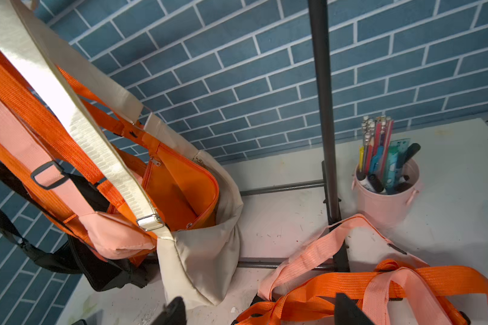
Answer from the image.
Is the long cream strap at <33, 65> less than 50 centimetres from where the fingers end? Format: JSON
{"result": true}
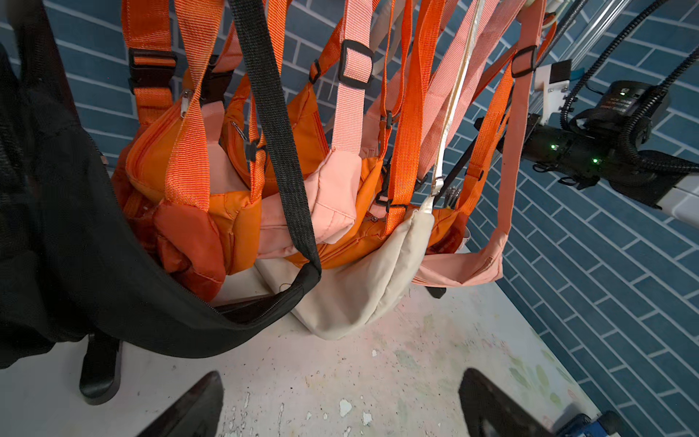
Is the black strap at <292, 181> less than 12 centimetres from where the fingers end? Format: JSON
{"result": false}
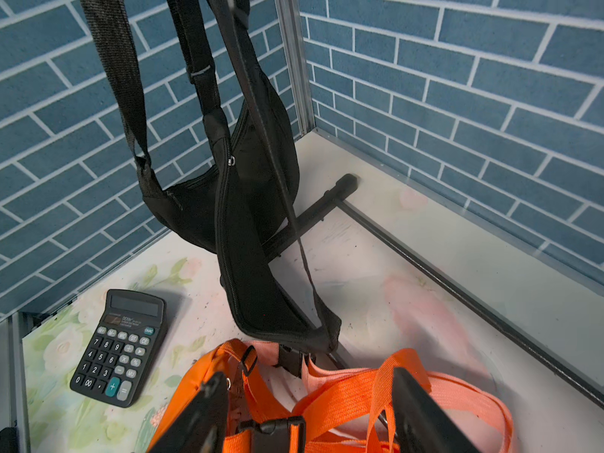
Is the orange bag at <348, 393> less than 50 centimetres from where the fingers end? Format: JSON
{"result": true}
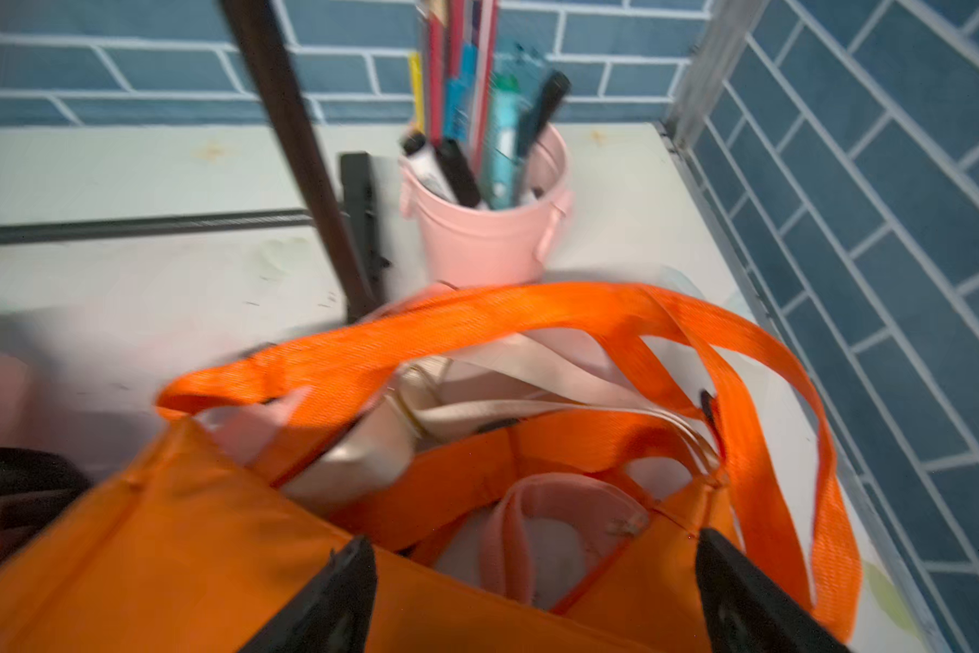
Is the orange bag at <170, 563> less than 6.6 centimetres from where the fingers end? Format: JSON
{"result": false}
